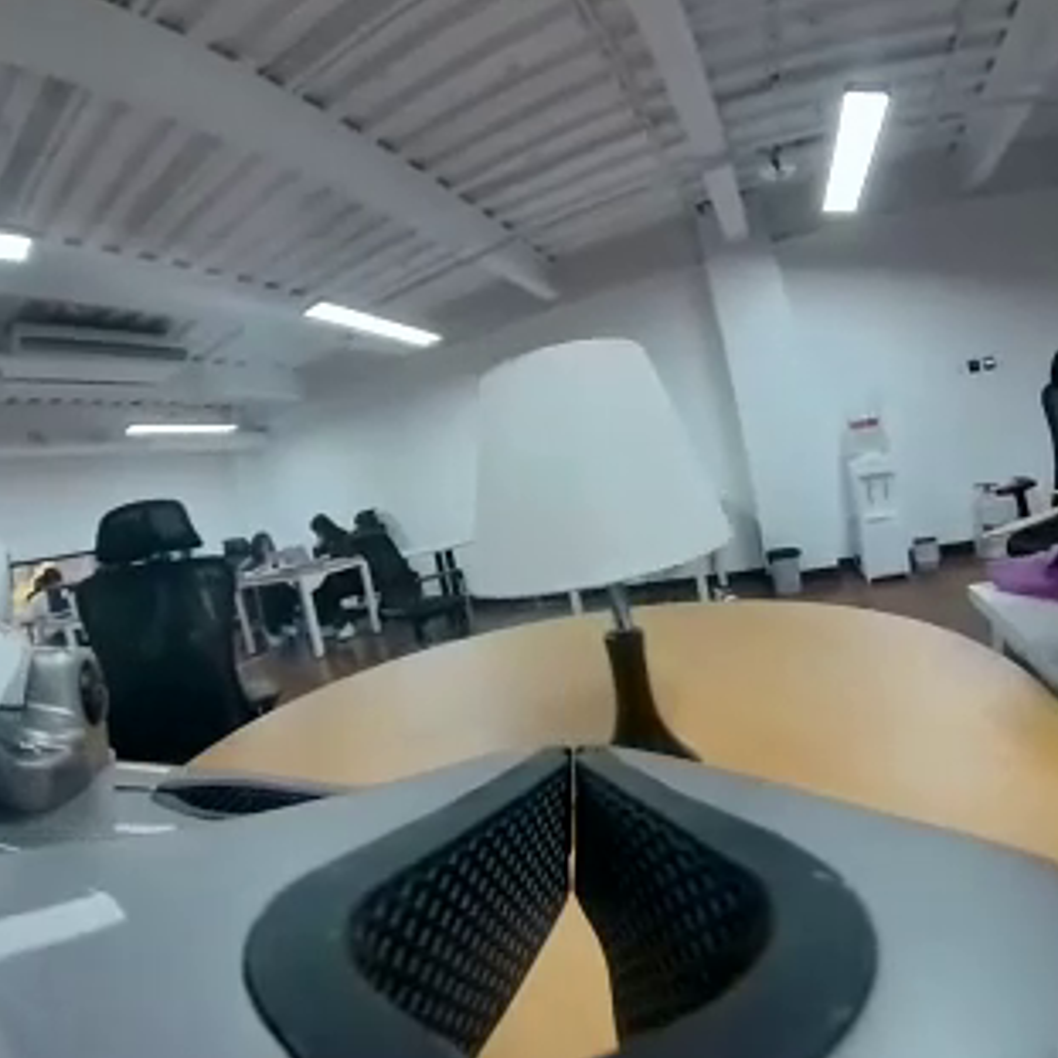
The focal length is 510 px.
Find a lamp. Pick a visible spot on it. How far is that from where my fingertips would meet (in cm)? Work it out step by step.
Where the fingertips would meet: at (538, 733), depth ≈ 10.7 cm
Lamp: at (597, 467), depth ≈ 33.9 cm
Ahead = object depth - fingertip depth = 33.9 - 10.7 = 23.2 cm
Right of the fingertips ≈ 2.5 cm
Down from the fingertips ≈ -7.0 cm
Total distance = √(ahead² + right² + down²) = √(23.2² + 2.5² + (-7.0)²) = 24.4 cm
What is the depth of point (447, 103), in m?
2.150
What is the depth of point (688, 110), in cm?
204.7
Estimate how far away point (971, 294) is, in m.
3.022
